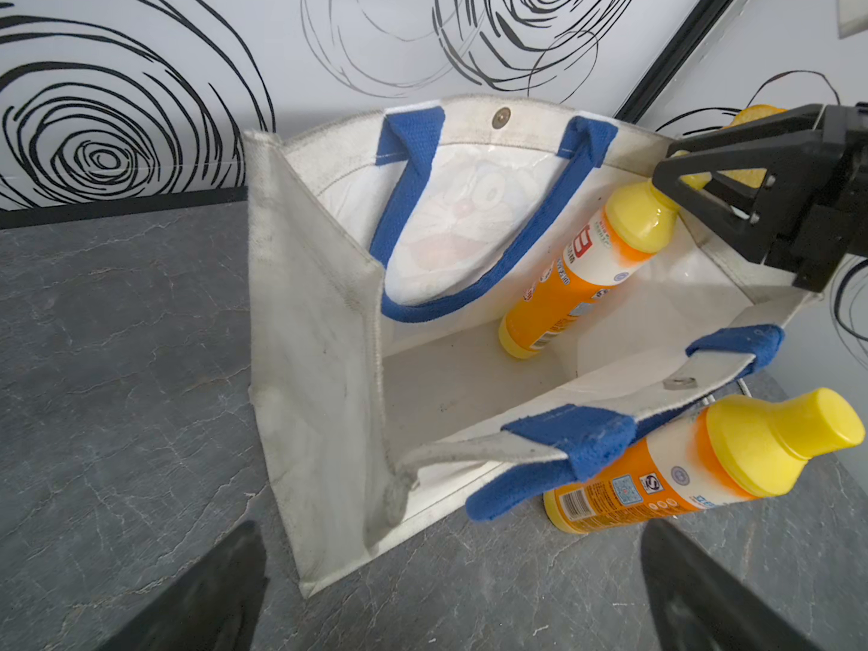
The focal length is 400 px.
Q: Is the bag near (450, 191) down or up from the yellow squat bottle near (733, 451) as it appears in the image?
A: up
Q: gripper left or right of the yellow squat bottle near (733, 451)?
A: left
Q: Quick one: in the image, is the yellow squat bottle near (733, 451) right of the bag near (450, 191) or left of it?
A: right
